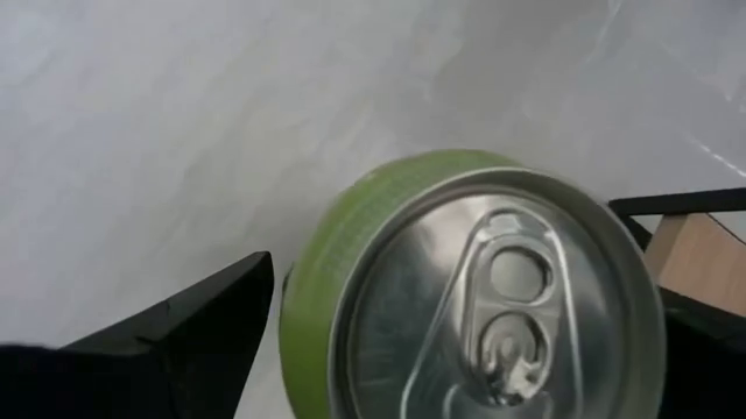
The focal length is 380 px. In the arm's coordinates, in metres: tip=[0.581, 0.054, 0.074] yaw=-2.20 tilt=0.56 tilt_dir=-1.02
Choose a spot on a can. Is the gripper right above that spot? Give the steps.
Can: pixel (472, 310)
Going straight down, the gripper lands at: (409, 275)
Gap right in the picture ≈ -0.003 m
Gap up in the picture ≈ -0.005 m
Picture right, in the arm's axes = (cos(yaw), sin(yaw)) = (cos(-2.20), sin(-2.20)) = (-0.589, -0.808)
Picture up, in the arm's axes = (-sin(yaw), cos(yaw)) = (0.808, -0.589)
Move = gap right × picture right + gap up × picture up = -0.003 × (-0.589, -0.808) + (-0.005) × (0.808, -0.589) = (-0.002, 0.005) m
Target = tip + move = (0.581, 0.054) + (-0.002, 0.005) = (0.579, 0.059) m
Length of the move = √((-0.002)² + 0.005²) = 0.005 m
Lined up (within 0.02 m)? 0.005 < 0.02, so yes
